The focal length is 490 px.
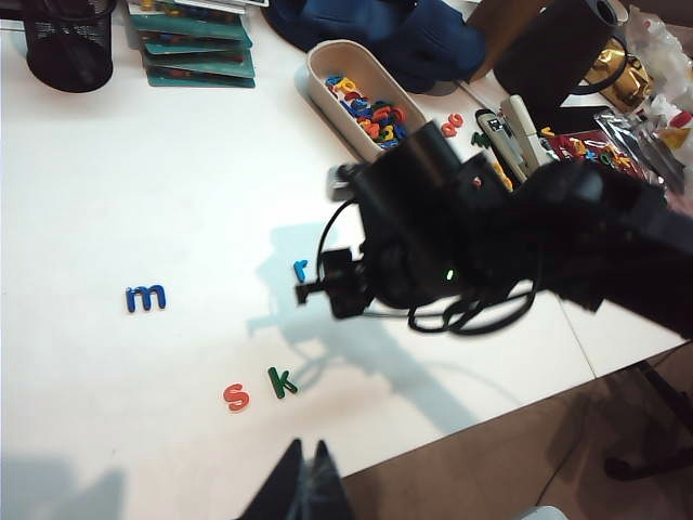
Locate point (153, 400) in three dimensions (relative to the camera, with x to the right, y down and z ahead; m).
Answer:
(-0.179, 0.123, 0.436)

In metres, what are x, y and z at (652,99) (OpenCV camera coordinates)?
(0.637, -0.348, 1.060)

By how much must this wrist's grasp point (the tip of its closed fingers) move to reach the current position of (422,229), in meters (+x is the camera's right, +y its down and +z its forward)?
(0.049, -0.057, 0.196)

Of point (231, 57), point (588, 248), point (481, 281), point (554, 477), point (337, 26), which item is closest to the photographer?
point (588, 248)

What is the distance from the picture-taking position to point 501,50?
0.779 metres

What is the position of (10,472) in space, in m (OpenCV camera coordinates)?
(-0.265, 0.162, 0.375)

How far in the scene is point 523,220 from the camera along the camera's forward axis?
0.248m

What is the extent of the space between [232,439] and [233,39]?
18.44 inches

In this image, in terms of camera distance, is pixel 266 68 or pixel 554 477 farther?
pixel 554 477

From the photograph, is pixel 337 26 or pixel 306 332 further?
pixel 337 26

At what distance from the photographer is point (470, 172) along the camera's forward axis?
0.284 meters

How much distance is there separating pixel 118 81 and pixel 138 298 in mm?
265

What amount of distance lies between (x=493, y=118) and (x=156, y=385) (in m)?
0.624

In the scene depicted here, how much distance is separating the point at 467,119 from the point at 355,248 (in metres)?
0.334

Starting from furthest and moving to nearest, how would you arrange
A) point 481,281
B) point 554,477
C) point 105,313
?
1. point 554,477
2. point 105,313
3. point 481,281

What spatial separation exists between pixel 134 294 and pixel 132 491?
0.562 feet

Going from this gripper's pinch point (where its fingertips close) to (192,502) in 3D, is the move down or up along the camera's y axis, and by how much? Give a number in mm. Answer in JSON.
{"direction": "down", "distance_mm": 164}

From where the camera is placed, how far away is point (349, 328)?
1.777 feet

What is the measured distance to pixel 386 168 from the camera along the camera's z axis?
0.928 feet

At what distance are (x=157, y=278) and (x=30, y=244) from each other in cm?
11.2

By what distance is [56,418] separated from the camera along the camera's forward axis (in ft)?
1.321

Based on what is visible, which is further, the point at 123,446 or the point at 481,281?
the point at 123,446

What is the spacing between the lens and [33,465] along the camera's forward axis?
0.383 m

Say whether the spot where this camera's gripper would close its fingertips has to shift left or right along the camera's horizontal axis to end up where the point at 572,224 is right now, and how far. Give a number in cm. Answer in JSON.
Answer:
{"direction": "right", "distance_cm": 11.2}

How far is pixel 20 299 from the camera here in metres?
0.429

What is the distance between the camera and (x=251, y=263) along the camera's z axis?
530mm

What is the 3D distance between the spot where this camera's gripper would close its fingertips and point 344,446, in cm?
41.4
